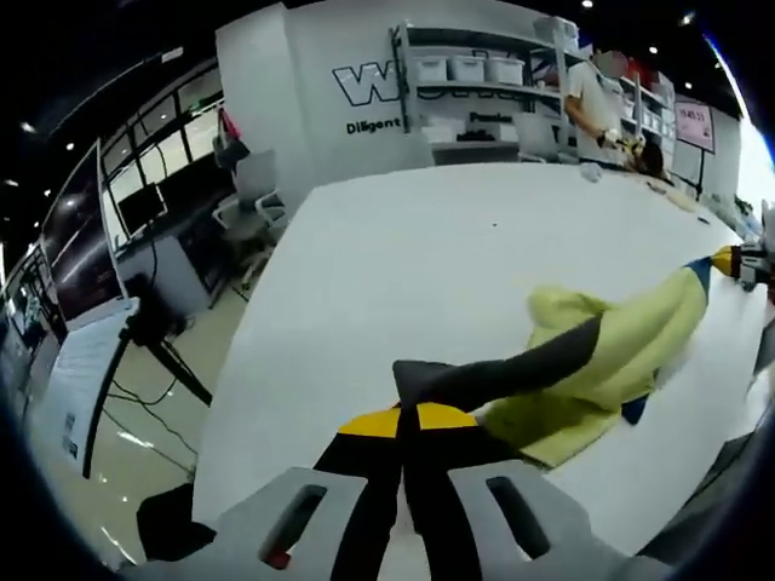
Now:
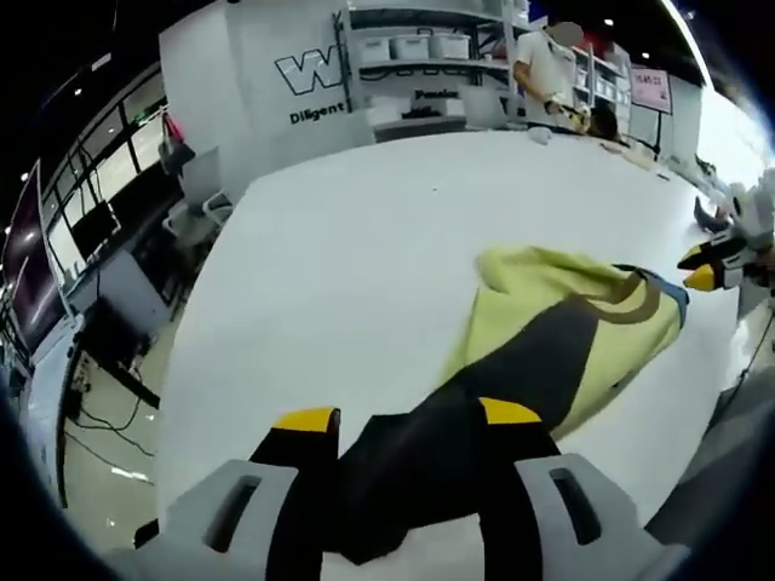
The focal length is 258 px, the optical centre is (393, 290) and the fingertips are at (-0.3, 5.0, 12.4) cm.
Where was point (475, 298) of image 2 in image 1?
[529, 339]
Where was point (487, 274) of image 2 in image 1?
[540, 317]
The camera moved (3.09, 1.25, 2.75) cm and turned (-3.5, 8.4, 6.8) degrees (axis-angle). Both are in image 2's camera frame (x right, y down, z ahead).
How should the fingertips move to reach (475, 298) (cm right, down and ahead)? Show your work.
Match in image 1: (529, 339)
Lens distortion: too large to triangulate
Depth ≈ 23.9 cm
Right of the camera ≈ 7.9 cm
Down from the camera ≈ 0.7 cm
Offset = (right, down, depth) - fingertips = (7.9, 0.7, 23.9) - (-0.3, 5.0, 12.4) = (8.2, -4.3, 11.5) cm
Would the fingertips close on that exact spot? no
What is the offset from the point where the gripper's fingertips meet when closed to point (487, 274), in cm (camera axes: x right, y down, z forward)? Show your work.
Match in image 1: (540, 317)
Lens distortion: too large to triangulate
Depth ≈ 27.5 cm
Right of the camera ≈ 10.5 cm
Down from the camera ≈ -1.9 cm
Offset = (right, down, depth) - fingertips = (10.5, -1.9, 27.5) - (-0.3, 5.0, 12.4) = (10.8, -6.9, 15.1) cm
Would the fingertips close on that exact spot? no
